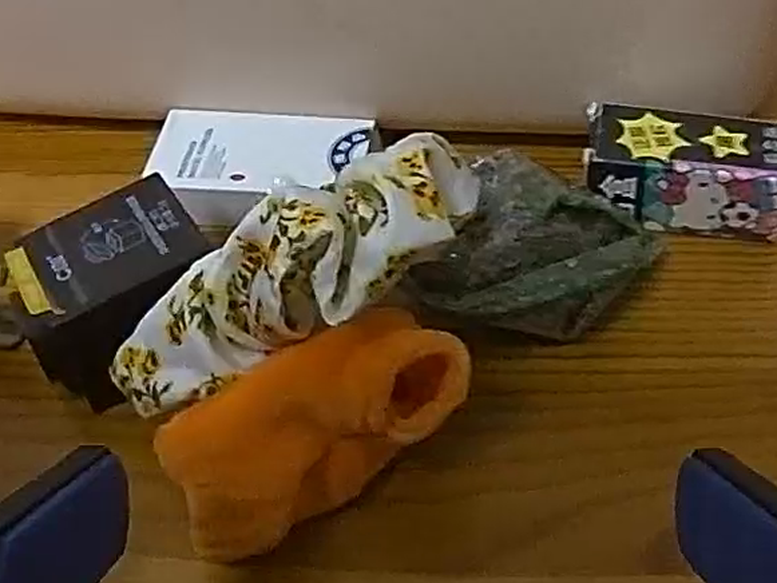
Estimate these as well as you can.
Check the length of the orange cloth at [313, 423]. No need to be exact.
approx. 0.06 metres
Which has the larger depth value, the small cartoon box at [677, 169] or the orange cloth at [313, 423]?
the small cartoon box
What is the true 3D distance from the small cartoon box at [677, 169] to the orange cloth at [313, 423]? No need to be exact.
approx. 0.11 metres
